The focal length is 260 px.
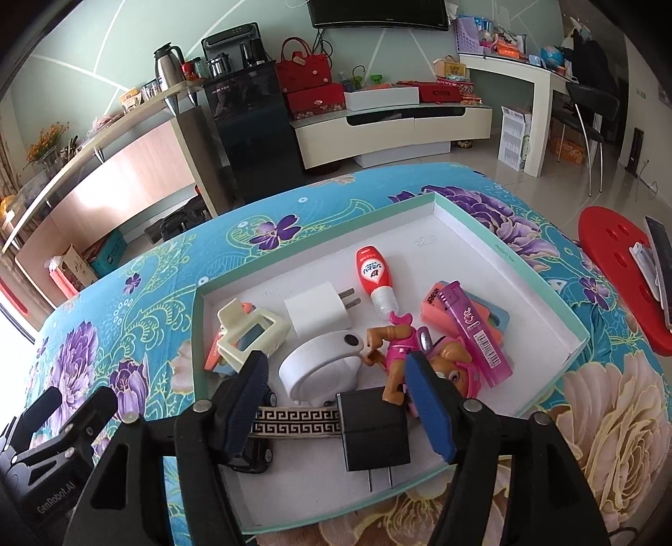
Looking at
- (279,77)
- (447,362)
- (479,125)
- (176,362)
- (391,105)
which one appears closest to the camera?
(447,362)

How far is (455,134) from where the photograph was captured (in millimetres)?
1253

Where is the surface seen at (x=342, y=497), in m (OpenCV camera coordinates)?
(0.005, 0.135, 0.127)

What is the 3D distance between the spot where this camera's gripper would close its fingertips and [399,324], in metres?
0.048

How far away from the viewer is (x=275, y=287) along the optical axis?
0.256 meters

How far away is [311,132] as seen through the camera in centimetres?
106.1

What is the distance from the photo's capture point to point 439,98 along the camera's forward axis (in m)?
1.141

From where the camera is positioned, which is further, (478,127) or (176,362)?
(478,127)

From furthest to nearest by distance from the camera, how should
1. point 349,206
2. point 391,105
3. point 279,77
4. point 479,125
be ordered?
point 479,125, point 391,105, point 279,77, point 349,206

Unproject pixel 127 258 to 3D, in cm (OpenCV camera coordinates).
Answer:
(-132.1, -19.7, 124.1)

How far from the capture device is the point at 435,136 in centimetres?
123.4

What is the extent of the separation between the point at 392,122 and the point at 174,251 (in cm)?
125.4

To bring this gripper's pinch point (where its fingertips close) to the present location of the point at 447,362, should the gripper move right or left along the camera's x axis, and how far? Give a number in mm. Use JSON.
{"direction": "right", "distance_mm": 65}

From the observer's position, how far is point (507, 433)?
6.0 centimetres

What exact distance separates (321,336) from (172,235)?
112.8 cm

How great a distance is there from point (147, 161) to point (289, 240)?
129.8 cm

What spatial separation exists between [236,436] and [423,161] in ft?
5.246

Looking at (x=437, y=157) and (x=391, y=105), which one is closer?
(x=391, y=105)

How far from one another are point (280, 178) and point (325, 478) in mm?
1251

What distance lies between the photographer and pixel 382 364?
159mm

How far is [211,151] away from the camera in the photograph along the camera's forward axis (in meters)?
1.049

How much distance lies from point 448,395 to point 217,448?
7.7cm

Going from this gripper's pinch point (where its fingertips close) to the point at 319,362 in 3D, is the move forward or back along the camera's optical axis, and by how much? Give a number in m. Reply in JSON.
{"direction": "forward", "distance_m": 0.019}

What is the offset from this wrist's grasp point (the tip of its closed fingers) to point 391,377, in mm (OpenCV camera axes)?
(31, 14, 9)

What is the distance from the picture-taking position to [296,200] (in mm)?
352

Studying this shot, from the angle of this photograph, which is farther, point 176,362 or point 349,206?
point 349,206

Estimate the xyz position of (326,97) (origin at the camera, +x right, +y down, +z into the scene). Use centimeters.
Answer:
(-4.4, -101.4, 108.7)
